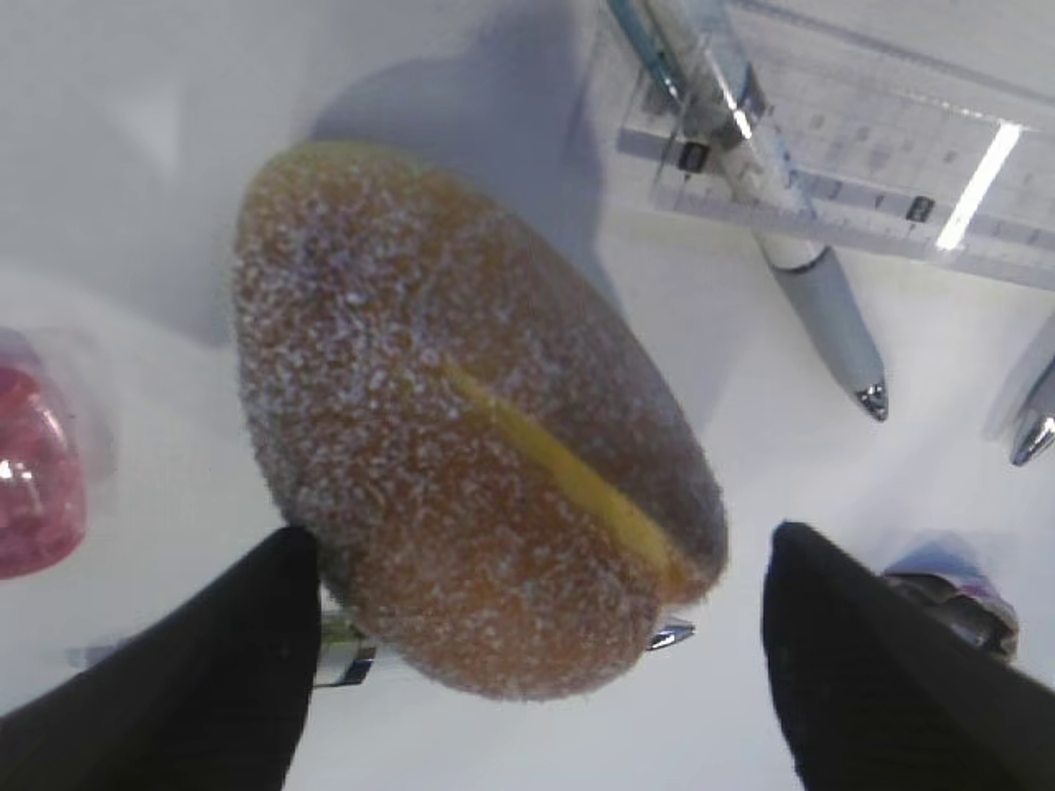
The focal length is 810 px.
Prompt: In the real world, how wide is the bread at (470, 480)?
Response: 5.3 centimetres

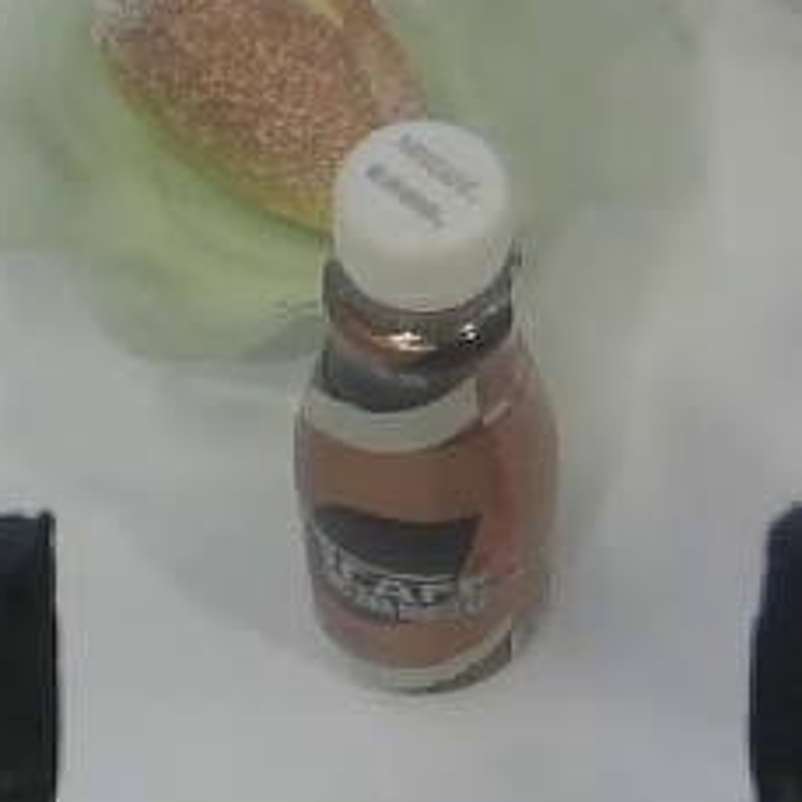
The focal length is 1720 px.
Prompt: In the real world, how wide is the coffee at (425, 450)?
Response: 5.1 centimetres

